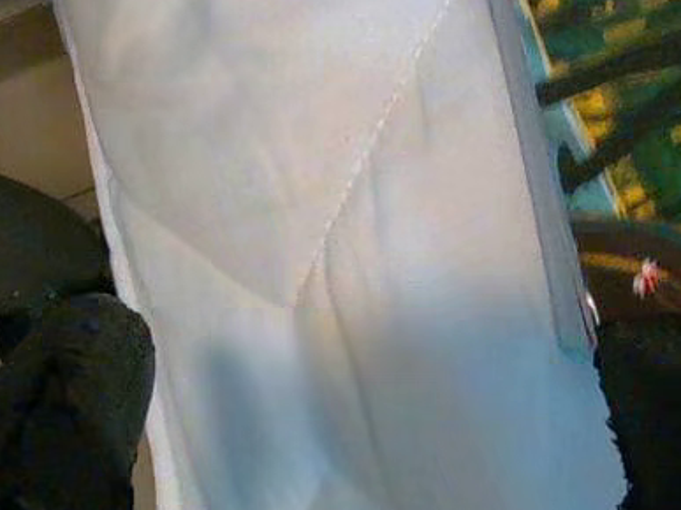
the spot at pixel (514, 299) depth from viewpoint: 15.5 cm.
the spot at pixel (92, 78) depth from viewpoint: 21.9 cm.
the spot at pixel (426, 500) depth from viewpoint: 16.0 cm.
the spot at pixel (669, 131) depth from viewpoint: 13.5 cm.
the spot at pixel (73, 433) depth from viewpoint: 7.4 cm.
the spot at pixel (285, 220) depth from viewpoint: 17.9 cm.
